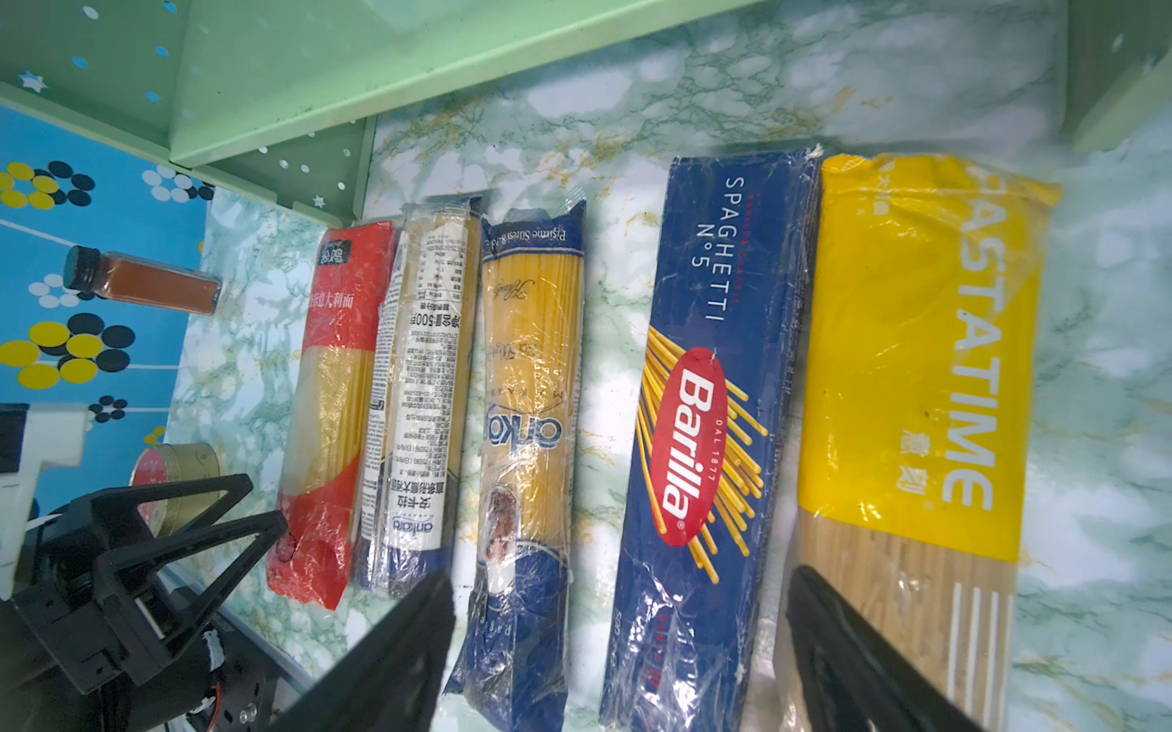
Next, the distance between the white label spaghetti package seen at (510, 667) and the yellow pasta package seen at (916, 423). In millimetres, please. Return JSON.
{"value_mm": 223}
